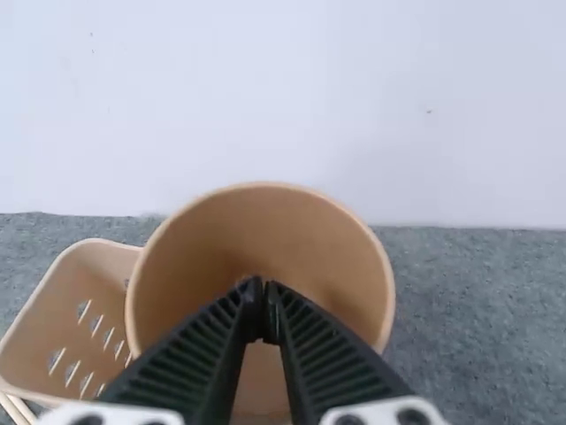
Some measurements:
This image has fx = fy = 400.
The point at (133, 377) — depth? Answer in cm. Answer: 8.2
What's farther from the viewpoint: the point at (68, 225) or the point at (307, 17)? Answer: point at (68, 225)
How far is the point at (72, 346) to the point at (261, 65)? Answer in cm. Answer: 22.3
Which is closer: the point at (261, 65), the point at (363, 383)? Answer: point at (363, 383)
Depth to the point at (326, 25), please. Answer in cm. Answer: 27.4
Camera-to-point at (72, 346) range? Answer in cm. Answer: 20.1
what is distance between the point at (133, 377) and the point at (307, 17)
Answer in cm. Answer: 25.6
